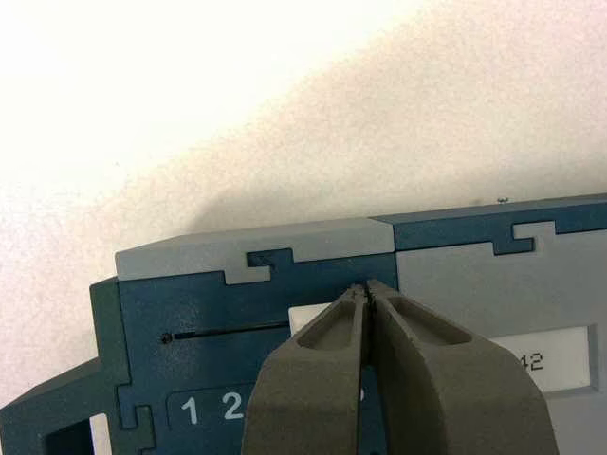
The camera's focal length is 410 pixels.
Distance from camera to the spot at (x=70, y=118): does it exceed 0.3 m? No.
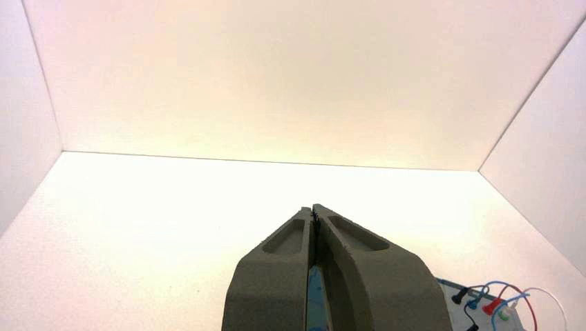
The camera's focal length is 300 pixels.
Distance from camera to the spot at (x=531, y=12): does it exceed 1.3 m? No.
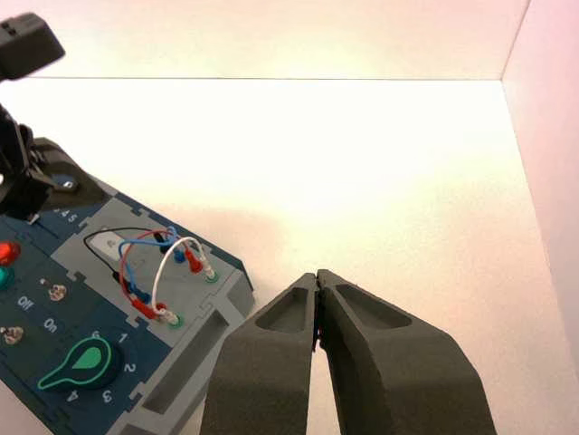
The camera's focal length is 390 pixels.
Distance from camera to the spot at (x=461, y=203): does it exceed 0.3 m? Yes.
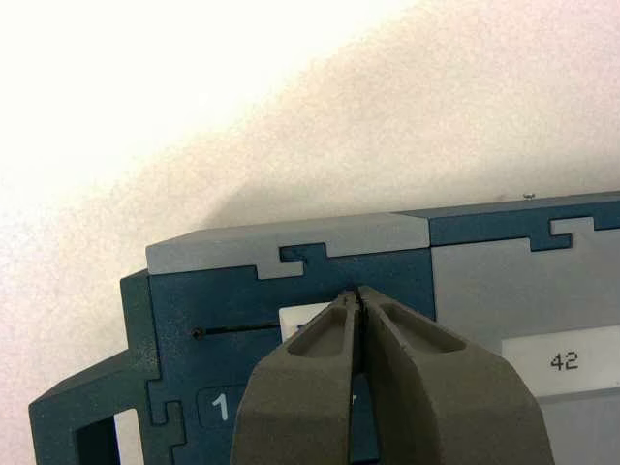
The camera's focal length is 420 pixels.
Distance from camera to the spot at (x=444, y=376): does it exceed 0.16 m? No.
